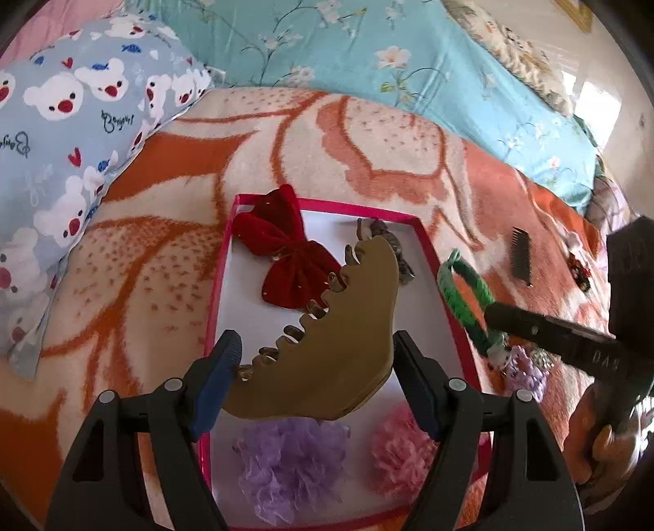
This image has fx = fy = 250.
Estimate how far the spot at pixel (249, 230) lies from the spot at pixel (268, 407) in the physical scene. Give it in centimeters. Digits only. 16.3
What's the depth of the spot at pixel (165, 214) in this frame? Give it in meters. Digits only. 0.233
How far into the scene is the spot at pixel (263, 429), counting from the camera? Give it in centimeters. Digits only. 12.1
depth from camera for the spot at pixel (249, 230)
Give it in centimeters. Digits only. 22.3
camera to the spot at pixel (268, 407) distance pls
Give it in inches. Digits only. 3.8
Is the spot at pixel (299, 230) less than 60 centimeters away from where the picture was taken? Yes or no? Yes
